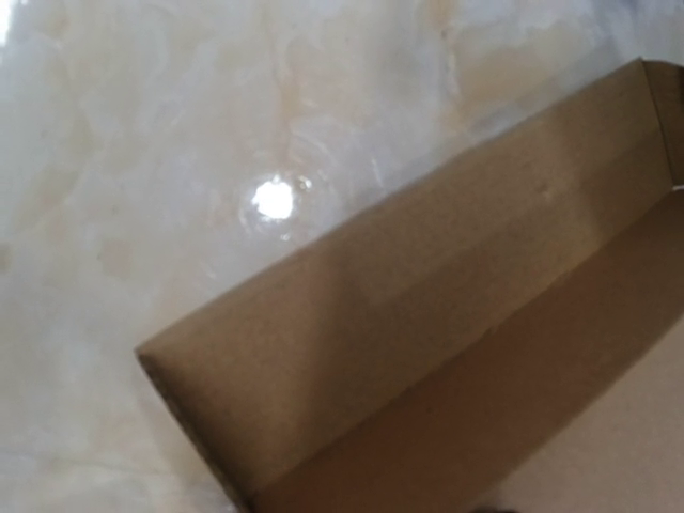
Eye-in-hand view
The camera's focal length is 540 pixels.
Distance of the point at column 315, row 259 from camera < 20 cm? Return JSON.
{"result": true}
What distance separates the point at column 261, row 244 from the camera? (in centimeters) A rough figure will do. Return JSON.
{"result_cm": 13}
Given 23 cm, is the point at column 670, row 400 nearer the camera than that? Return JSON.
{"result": true}
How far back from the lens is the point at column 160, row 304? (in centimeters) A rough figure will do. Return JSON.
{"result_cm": 12}
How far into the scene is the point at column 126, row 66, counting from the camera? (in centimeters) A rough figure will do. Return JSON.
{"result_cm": 12}
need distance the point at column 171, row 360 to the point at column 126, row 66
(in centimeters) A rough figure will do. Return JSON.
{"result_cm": 7}
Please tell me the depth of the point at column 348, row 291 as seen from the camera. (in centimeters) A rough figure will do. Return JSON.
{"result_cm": 13}
